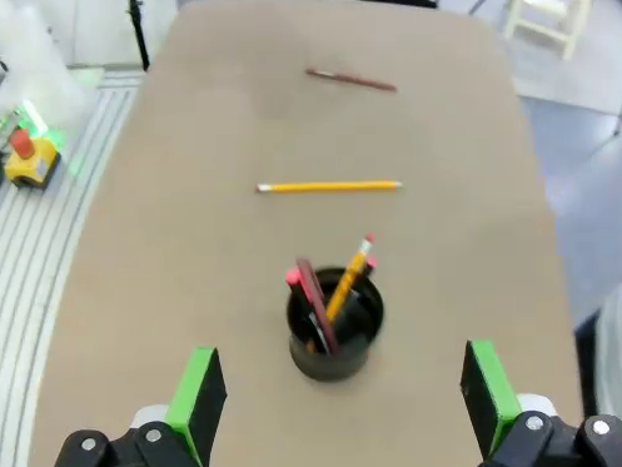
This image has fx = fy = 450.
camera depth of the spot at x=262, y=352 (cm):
46
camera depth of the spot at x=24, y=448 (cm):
50
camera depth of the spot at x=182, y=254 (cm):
51
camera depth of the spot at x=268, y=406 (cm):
43
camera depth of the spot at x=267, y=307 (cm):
48
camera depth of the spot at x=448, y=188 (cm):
57
